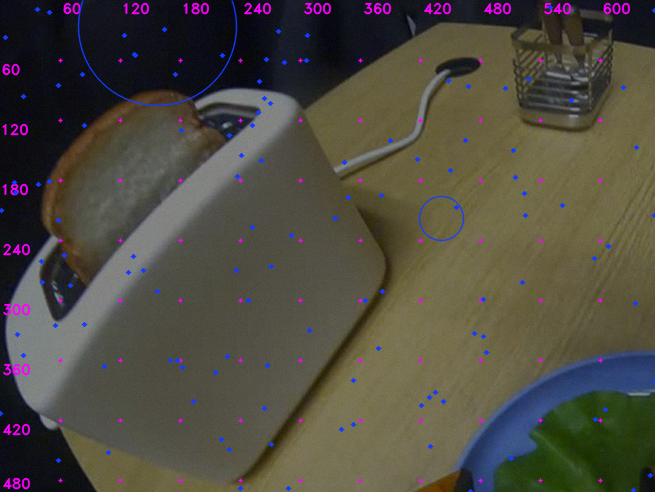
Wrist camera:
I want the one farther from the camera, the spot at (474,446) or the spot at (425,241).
spot at (425,241)
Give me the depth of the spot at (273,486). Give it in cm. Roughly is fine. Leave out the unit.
29
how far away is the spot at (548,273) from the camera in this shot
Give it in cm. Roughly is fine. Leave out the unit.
30
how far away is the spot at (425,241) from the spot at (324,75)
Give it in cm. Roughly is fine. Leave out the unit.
73
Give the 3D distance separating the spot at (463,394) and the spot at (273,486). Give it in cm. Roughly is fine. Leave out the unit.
16
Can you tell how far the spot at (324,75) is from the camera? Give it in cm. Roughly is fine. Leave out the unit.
97
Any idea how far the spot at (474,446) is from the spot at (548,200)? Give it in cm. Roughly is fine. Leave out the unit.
24
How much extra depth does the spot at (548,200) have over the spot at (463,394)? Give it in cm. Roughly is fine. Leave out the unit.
8
